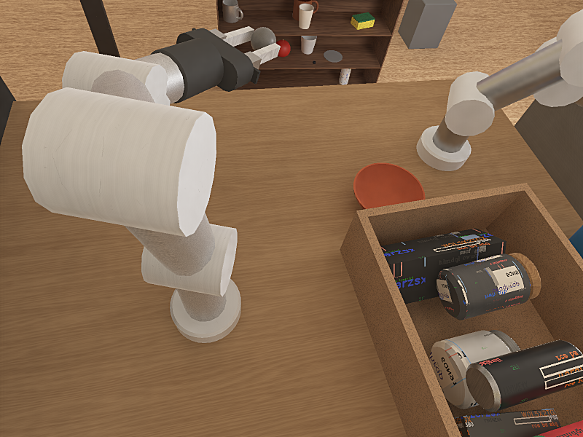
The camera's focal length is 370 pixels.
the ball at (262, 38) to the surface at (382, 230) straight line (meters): 0.368
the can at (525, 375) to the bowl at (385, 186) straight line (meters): 0.398
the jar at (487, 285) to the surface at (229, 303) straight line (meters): 0.354
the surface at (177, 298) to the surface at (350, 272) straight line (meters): 0.273
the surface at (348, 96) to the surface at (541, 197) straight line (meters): 0.461
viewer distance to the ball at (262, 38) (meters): 0.605
